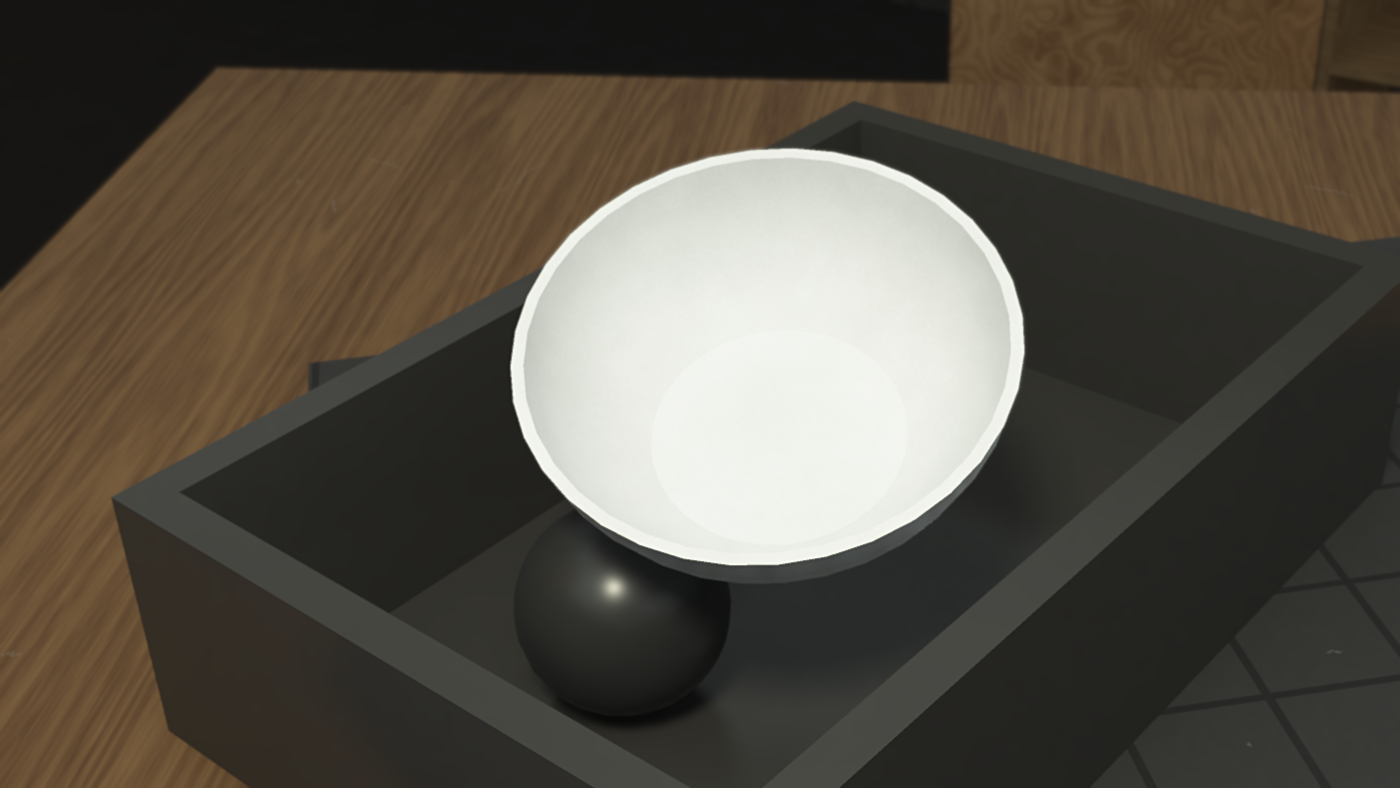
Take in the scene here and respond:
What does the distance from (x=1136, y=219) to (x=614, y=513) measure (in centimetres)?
21.1

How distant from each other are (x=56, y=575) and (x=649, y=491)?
198 millimetres

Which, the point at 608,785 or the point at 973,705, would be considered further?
the point at 973,705

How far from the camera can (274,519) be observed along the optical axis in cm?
49.3

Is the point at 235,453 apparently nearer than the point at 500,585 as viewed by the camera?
Yes

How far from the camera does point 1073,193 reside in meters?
0.594

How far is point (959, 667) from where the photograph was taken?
39.7cm

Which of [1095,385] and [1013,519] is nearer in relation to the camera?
[1013,519]

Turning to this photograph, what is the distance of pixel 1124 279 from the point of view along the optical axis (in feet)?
1.954

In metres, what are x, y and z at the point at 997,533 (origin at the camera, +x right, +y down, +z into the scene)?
(0.087, 0.041, 0.559)

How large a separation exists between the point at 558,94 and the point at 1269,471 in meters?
0.451

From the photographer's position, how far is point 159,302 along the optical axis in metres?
0.709

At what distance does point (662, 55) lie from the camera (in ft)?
9.879

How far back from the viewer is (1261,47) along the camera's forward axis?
2238 mm

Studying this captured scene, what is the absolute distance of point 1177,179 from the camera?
0.763 metres

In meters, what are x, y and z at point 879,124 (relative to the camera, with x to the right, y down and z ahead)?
(0.060, -0.090, 0.636)

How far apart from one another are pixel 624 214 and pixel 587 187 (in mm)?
291
